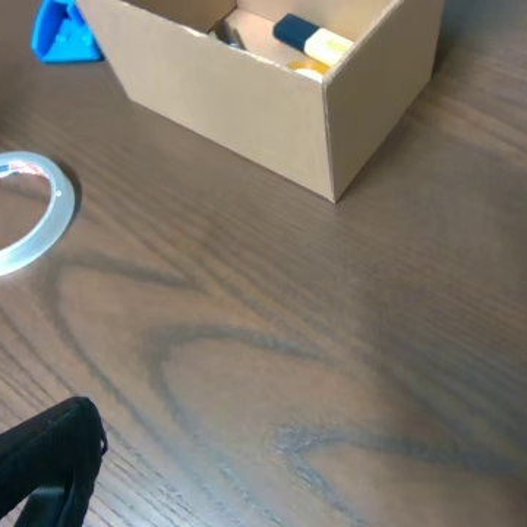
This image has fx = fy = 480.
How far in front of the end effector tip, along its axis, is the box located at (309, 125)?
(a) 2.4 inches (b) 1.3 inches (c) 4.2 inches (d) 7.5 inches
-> d
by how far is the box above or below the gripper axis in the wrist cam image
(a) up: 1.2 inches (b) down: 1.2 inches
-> a
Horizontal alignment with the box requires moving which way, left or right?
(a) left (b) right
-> a
